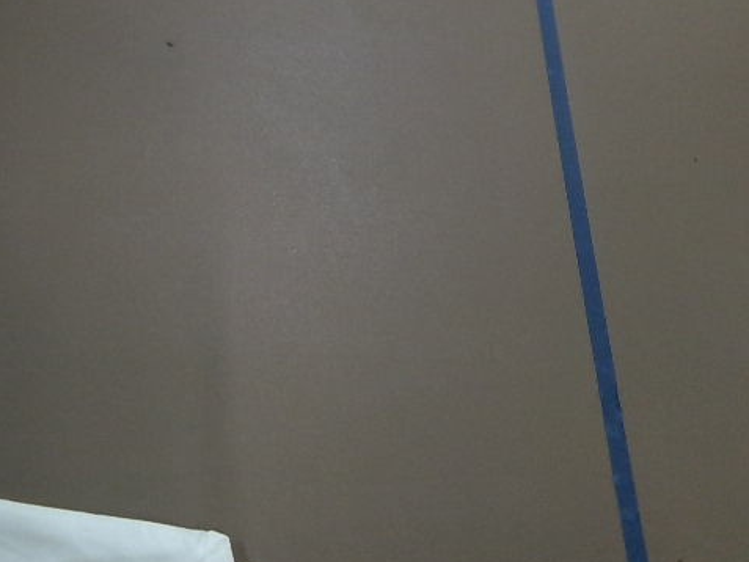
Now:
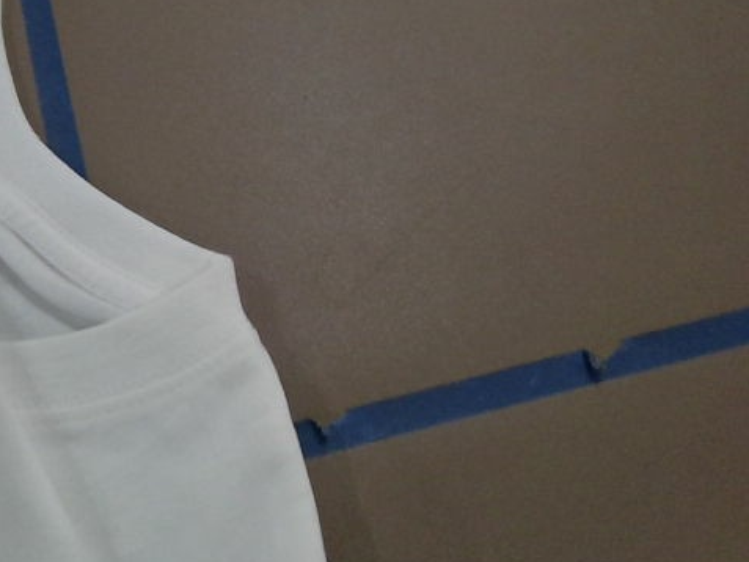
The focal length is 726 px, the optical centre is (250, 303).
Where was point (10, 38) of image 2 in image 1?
out of view
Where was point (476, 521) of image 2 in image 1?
out of view
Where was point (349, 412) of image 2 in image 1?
out of view
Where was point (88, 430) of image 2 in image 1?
out of view
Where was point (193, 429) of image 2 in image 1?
out of view
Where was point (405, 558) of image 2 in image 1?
out of view
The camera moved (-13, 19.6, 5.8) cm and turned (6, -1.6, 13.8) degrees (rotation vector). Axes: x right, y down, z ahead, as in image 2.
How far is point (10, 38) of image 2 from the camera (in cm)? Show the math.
Same point in image 1: out of view, so can't triangulate
Depth by eye ≈ 24.6 cm
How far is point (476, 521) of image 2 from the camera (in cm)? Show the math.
Same point in image 1: out of view, so can't triangulate
Depth by eye ≈ 18.0 cm
